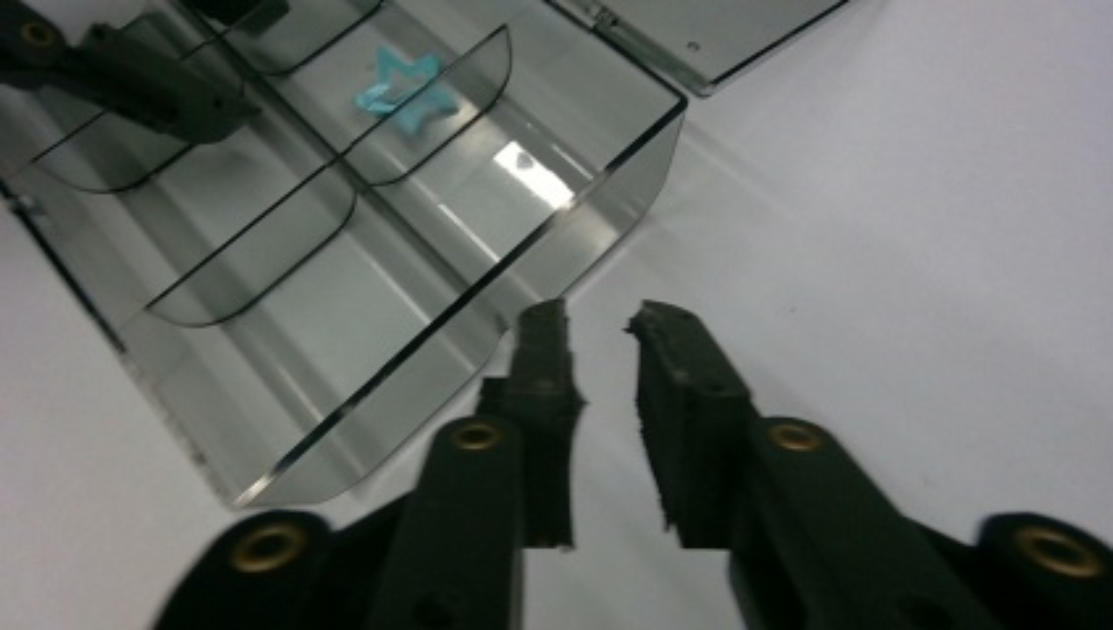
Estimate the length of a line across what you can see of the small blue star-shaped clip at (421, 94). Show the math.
Real size ≈ 2.7 cm
Opposite edges: (378, 74), (457, 111)
Apparent size = √((457 - 378)² + (111 - 74)²) = 87 px
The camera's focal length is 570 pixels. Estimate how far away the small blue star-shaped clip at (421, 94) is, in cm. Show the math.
Depth = focal length × real size / apparent size = 570 × 2.7 / 87 = 17.7 cm
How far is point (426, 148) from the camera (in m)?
0.175
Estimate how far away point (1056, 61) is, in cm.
17.5
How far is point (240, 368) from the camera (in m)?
0.157
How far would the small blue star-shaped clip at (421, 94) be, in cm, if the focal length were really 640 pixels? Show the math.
Depth = focal length × real size / apparent size = 640 × 2.7 / 87 = 19.9 cm
